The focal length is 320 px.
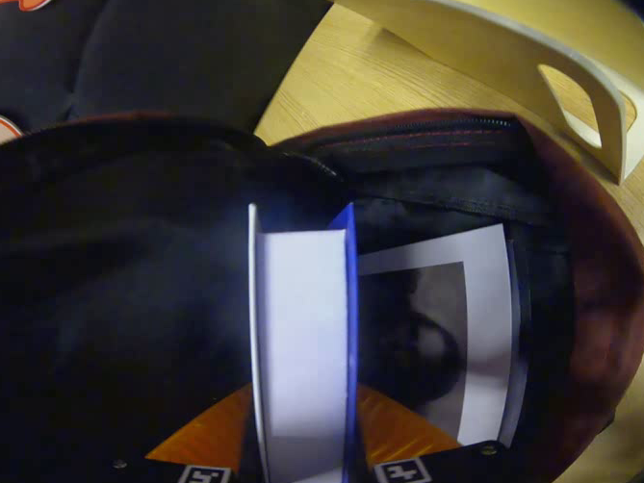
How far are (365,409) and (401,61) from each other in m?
0.347

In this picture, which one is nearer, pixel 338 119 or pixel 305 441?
pixel 305 441

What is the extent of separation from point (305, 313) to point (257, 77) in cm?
46.1

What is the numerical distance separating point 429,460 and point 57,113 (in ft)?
1.658

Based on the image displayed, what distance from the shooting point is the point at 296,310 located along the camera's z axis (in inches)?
4.16

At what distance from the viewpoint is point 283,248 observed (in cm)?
11.0

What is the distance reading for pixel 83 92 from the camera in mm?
269

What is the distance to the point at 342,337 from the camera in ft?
0.341

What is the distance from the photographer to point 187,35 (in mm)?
287

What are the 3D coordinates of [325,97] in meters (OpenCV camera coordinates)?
(0.010, -0.217, 0.374)

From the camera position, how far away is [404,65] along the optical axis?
0.895 feet

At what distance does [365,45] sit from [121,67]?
307 millimetres

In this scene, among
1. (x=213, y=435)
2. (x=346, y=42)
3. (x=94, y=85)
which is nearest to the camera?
(x=213, y=435)

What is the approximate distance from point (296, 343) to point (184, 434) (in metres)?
0.057

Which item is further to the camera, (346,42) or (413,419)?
(346,42)

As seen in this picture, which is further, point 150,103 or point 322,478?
point 150,103

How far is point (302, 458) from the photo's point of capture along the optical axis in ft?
0.302

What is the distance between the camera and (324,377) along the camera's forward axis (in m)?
0.101

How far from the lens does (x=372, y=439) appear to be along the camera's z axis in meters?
0.082

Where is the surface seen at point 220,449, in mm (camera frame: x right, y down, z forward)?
(-30, 76, 75)

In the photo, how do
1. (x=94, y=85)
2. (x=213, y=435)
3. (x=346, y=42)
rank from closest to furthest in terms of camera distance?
(x=213, y=435), (x=94, y=85), (x=346, y=42)

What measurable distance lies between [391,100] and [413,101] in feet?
0.095

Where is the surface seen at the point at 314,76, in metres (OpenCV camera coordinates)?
(-0.004, -0.272, 0.394)
